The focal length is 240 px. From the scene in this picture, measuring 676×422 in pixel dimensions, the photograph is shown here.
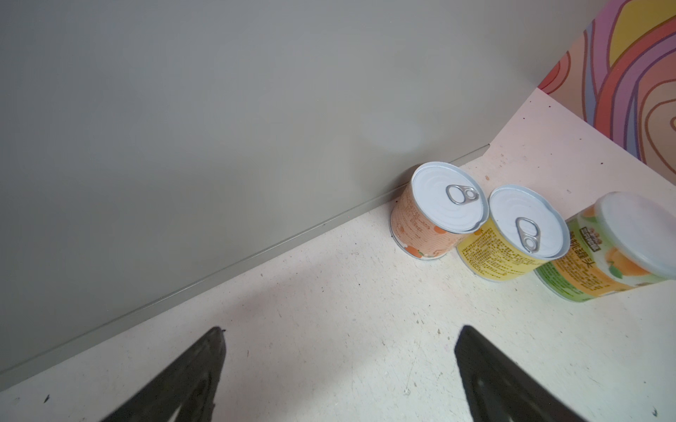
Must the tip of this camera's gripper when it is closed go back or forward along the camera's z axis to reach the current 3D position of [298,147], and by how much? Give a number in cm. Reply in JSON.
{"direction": "forward", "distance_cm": 4.2}

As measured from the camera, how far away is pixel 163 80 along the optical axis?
7.9 centimetres

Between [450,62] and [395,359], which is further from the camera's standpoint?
[395,359]

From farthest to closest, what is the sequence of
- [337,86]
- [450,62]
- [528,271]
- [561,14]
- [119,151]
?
[528,271], [561,14], [450,62], [337,86], [119,151]

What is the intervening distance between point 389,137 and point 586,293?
248 mm

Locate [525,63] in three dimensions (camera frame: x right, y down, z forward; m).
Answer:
(0.166, -0.121, 0.212)

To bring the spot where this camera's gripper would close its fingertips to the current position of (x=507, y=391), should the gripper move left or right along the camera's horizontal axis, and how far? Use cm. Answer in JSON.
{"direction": "right", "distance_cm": 4.8}

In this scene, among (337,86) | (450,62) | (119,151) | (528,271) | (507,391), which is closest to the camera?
(507,391)

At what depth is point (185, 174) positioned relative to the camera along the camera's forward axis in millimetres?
111

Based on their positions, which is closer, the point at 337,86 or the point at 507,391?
the point at 507,391

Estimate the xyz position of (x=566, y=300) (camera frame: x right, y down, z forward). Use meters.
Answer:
(0.240, 0.093, 0.251)

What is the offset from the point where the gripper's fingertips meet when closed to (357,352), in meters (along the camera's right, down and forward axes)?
(0.015, 0.063, 0.104)

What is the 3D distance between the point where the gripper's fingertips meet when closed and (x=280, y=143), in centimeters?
9.5

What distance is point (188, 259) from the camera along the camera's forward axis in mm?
161

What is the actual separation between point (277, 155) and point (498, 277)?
0.792 feet

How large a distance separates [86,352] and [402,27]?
0.286m

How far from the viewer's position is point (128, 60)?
0.232 ft

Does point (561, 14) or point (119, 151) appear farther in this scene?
point (561, 14)

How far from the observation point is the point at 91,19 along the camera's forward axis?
0.201ft

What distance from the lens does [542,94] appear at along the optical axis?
0.487m

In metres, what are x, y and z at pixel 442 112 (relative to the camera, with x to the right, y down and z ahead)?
(0.086, -0.074, 0.199)

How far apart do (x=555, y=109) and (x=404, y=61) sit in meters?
0.522

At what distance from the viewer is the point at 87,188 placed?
91 mm

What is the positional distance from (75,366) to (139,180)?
0.551 ft

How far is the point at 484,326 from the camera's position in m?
0.225

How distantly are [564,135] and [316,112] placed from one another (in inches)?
20.07

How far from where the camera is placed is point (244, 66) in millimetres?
89
